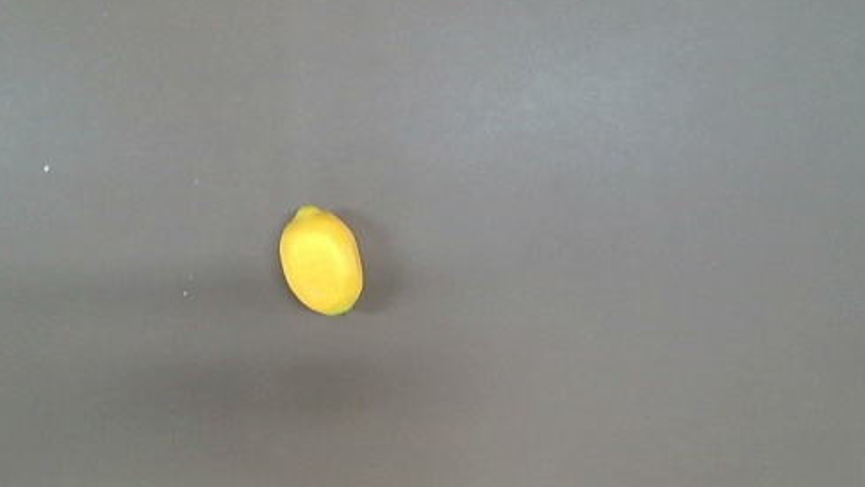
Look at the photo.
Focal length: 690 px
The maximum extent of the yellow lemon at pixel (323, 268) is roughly 90 millimeters.
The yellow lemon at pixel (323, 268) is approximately 61 millimeters in width.
